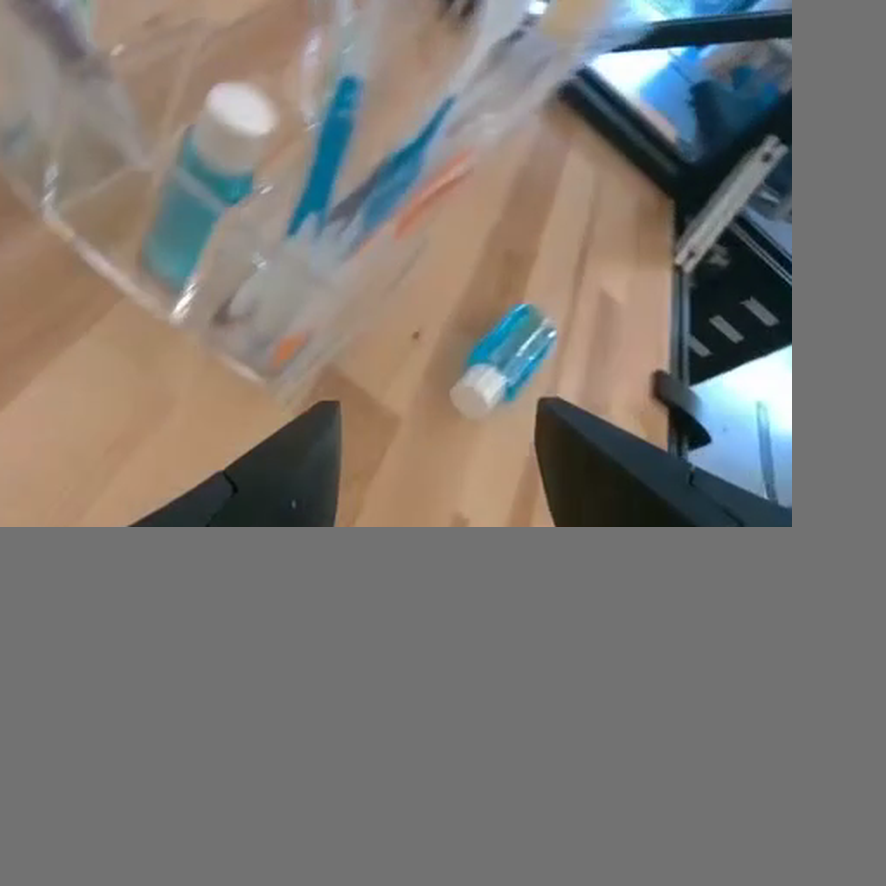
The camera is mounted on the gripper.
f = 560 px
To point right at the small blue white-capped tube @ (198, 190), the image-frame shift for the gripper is up.
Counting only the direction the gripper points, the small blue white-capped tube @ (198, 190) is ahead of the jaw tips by eleven centimetres.
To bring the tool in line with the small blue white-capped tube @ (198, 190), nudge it left.
